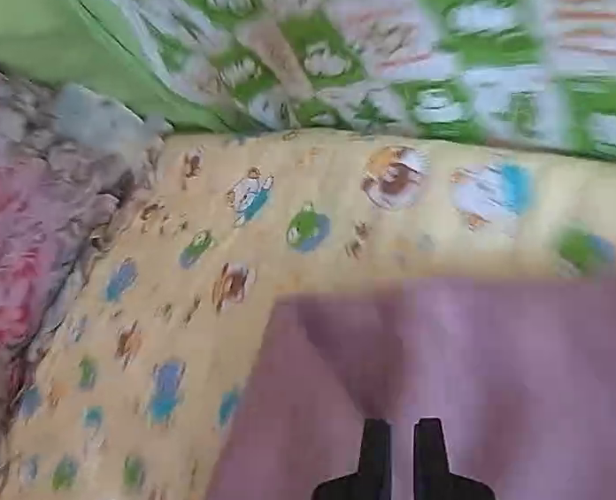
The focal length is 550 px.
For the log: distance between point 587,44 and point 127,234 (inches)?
12.9 inches
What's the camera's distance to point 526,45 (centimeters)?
19.9 centimeters
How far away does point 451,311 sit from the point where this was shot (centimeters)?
18.3 centimeters
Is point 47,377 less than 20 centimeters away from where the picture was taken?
no
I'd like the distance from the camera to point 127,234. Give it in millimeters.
394 millimeters
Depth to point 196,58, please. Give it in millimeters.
349 millimeters
